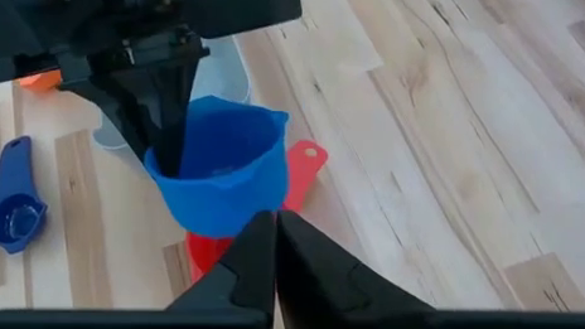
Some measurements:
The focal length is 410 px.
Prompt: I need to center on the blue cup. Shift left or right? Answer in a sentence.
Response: Pretty sure it's left.

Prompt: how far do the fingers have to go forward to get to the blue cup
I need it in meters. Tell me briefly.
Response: Estimated 0.153m.

